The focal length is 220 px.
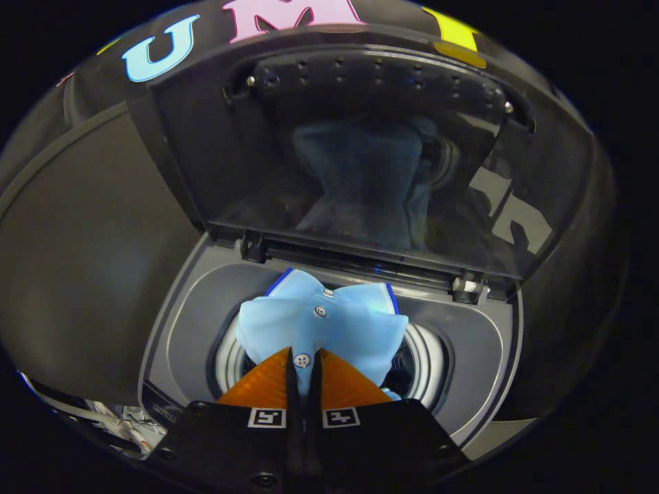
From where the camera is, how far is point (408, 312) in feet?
0.72

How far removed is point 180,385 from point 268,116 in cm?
27.1

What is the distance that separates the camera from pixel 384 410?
0.202 feet

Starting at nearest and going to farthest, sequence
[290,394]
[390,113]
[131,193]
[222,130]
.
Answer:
[290,394], [390,113], [222,130], [131,193]

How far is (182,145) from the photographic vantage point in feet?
0.49

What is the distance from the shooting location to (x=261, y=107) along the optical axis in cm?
11.6

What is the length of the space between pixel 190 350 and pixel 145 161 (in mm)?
243

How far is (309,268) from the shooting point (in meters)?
0.22

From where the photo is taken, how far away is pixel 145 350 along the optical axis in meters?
0.15

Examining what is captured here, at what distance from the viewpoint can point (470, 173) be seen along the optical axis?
0.396ft

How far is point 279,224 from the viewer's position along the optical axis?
202 millimetres

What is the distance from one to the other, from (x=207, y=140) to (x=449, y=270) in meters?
0.25

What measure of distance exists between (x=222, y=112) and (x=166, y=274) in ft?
0.70

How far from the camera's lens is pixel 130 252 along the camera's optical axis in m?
0.17

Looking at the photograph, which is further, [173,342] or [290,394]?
[173,342]

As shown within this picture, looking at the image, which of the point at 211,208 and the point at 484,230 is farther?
the point at 211,208

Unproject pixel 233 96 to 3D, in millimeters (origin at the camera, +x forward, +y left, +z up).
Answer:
(108, 60, 118)

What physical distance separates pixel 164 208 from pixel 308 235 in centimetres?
17.5

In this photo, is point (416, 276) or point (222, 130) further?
point (416, 276)

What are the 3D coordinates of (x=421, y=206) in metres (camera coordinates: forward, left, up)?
(0.155, -0.068, 0.034)

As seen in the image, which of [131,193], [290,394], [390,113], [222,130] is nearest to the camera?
[290,394]

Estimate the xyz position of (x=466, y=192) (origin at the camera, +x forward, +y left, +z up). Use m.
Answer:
(0.133, -0.097, 0.045)

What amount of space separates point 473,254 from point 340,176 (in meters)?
0.14
